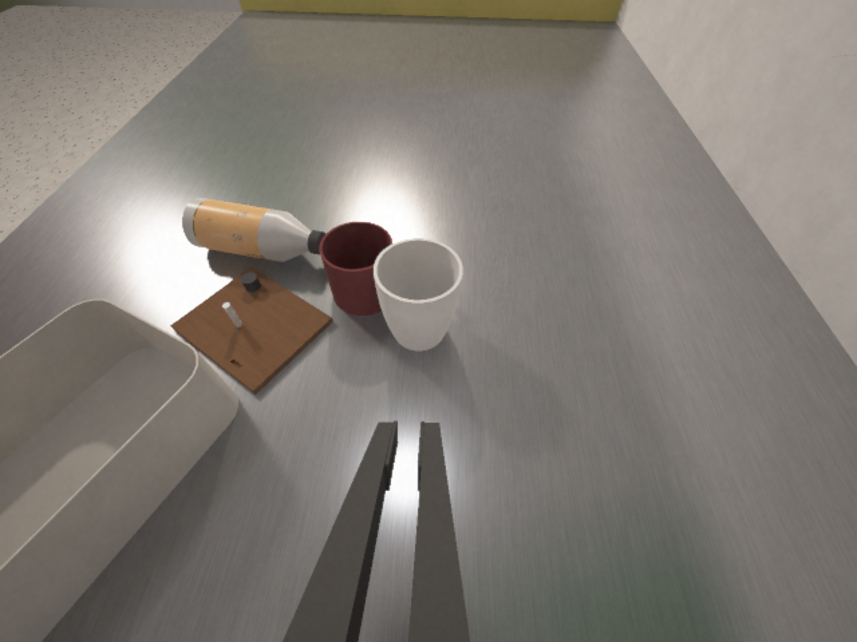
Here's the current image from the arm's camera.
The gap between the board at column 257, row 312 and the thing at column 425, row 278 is 69 mm.
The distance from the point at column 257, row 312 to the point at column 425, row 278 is 205 mm.
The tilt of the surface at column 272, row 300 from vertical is 90 deg.
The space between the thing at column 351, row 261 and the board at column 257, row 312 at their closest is 19 mm.
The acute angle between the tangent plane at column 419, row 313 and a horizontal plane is 88 deg.
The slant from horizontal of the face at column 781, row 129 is 90 deg.
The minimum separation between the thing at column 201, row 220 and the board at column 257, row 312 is 13 mm.
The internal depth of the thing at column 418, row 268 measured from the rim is 97 mm.
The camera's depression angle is 54 deg.
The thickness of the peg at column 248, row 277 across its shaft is 19 mm.
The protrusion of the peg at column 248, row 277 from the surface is 16 mm.
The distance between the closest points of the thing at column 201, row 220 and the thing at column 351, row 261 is 29 mm.
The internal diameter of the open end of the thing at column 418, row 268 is 80 mm.
